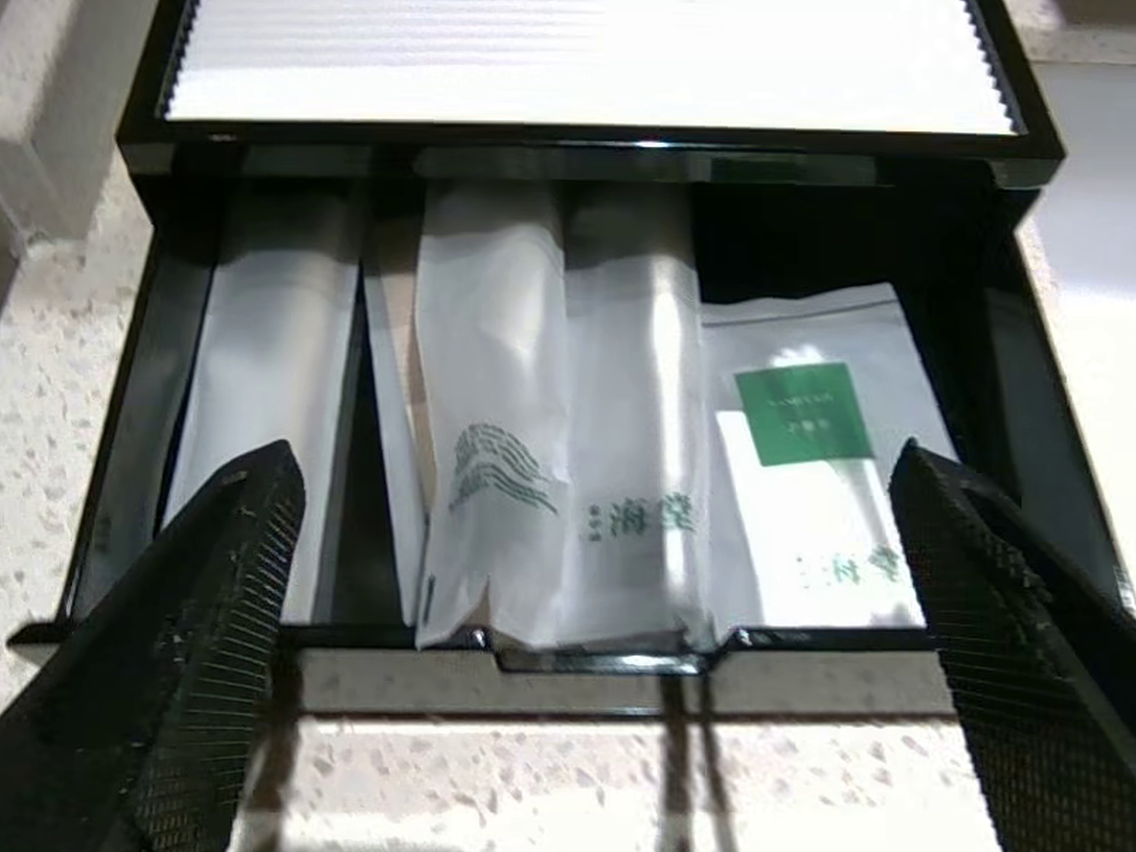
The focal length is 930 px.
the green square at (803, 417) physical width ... 27 millimetres
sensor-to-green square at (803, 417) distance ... 223 millimetres
